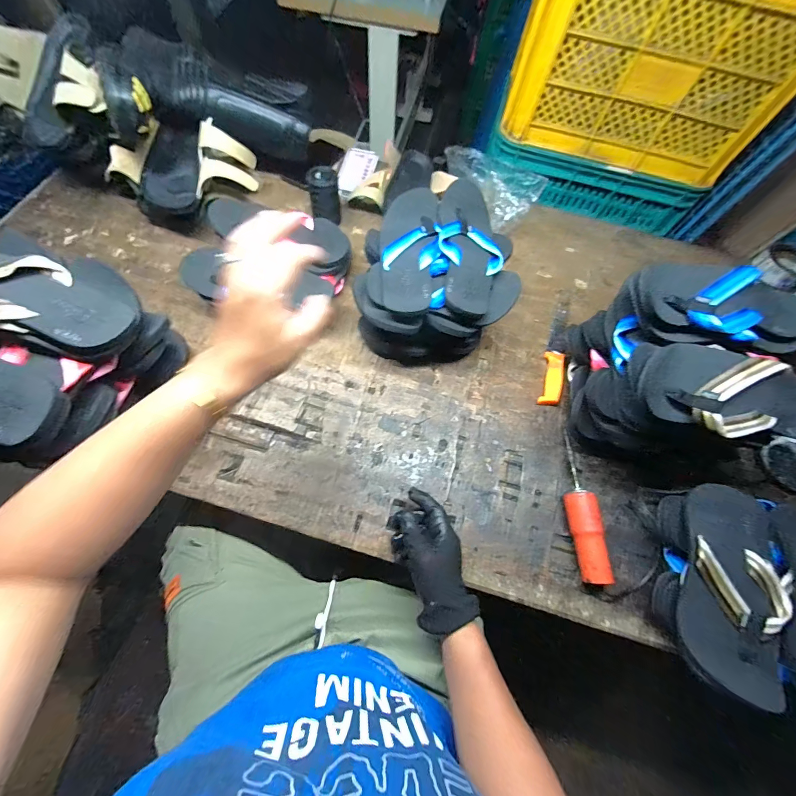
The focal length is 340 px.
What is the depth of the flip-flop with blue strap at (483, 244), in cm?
55.7
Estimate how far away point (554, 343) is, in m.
0.651
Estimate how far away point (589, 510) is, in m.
0.509
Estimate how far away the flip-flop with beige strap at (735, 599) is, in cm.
42.8
